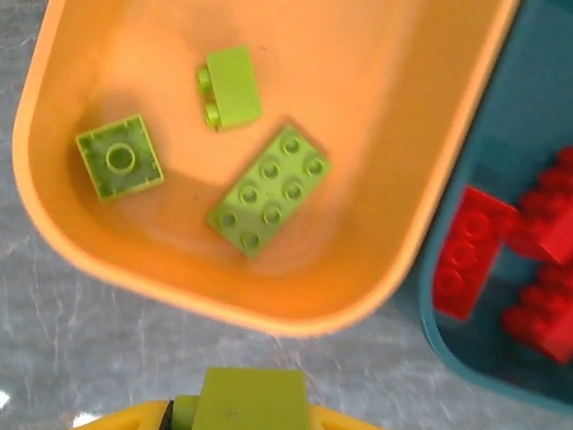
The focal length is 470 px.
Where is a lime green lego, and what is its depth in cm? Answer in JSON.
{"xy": [117, 152], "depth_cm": 21.5}
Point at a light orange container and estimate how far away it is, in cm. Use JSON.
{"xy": [372, 58], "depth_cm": 23.9}
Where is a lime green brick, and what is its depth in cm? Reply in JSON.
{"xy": [227, 87], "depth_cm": 20.3}
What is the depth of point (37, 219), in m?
0.17
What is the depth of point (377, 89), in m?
0.24
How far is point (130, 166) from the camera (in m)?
0.21
